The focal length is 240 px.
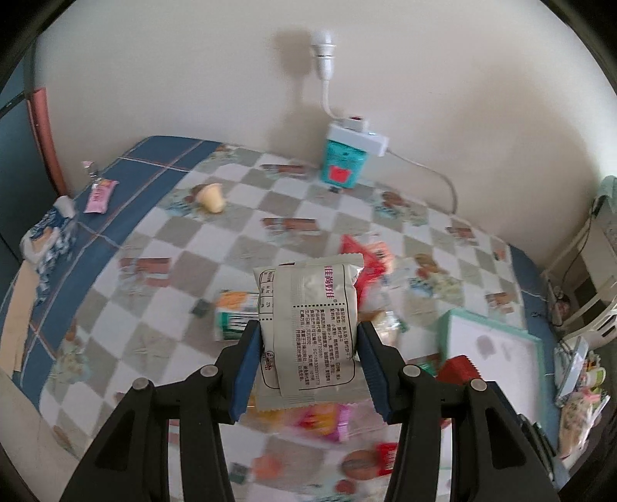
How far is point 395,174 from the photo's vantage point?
0.487 meters

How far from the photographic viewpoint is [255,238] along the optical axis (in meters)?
0.353

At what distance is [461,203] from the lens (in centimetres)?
48.6

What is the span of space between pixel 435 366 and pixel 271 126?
1.837 feet

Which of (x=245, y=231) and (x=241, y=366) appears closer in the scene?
(x=241, y=366)

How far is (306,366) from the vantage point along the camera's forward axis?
0.343ft

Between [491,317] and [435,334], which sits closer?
[435,334]

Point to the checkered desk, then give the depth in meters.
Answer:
(154,251), 0.306 meters

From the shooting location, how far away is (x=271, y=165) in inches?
18.93

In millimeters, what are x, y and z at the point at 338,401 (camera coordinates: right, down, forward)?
(15, 67, 103)

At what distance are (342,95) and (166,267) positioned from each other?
17.40 inches

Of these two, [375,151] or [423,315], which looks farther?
[375,151]

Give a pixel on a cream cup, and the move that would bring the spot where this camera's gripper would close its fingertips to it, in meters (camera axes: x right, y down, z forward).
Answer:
(211, 197), offset (-0.155, -0.144, 0.220)

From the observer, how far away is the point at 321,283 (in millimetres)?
120

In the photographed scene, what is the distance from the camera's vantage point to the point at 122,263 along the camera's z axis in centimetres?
28.1

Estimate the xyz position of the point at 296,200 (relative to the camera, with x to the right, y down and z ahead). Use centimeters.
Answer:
(-2.0, -11.8, 42.2)

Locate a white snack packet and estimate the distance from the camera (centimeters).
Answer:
(312,328), 10.9 centimeters

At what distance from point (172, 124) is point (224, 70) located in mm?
233

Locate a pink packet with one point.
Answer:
[100, 197]

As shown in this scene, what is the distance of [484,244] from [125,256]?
74.3 cm

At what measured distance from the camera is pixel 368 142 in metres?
0.391
